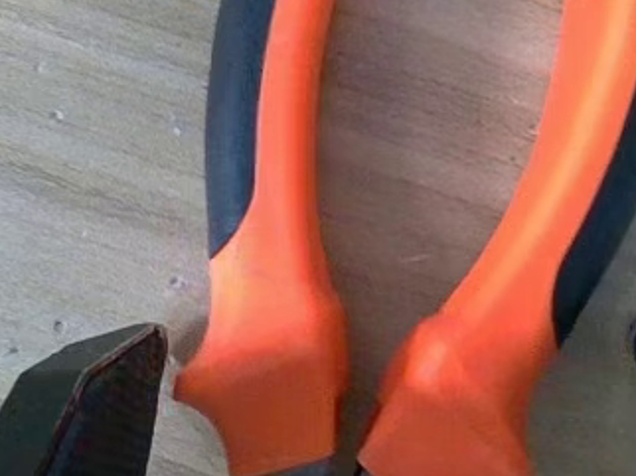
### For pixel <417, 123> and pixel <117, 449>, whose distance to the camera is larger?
pixel <417, 123>

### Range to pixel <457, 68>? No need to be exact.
11 cm

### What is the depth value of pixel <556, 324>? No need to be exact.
9 cm

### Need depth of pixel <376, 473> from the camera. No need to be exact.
9 cm

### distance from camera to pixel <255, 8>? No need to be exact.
9 cm

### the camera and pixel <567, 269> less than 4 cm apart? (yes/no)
no

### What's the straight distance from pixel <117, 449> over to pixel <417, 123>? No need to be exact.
6 cm

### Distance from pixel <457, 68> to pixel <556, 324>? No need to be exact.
4 cm

